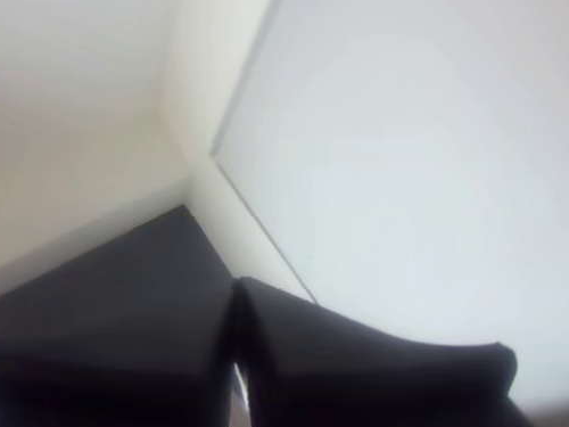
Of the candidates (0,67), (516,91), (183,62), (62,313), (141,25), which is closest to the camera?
(516,91)

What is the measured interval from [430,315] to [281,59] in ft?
2.727

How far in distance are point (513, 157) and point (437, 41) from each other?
26.9 centimetres

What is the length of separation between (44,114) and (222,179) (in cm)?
78.7

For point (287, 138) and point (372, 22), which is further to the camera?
point (287, 138)

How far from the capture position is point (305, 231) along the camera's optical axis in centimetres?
132.5

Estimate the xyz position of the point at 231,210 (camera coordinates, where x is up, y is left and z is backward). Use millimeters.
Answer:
(14, 228, -1685)

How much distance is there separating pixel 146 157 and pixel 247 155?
0.639m

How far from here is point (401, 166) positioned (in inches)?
35.26

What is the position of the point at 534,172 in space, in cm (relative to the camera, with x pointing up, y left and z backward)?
(6.9, -48.4, -64.0)

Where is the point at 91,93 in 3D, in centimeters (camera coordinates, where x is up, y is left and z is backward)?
(47.7, 77.0, -138.3)

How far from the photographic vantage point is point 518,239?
727 mm

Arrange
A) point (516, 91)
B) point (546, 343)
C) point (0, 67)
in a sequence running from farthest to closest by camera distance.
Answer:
point (0, 67) → point (546, 343) → point (516, 91)

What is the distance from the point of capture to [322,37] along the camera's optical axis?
0.881 m

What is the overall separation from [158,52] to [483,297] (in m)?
1.441

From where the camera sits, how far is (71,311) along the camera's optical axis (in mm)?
1636

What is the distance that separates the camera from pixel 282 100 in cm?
110.1

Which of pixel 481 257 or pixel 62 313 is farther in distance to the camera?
pixel 62 313

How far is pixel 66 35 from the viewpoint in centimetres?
105.4

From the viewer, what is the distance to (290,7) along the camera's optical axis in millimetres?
901

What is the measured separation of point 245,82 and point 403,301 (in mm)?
828

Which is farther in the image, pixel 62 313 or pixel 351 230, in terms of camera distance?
pixel 62 313

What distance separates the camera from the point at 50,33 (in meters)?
1.003
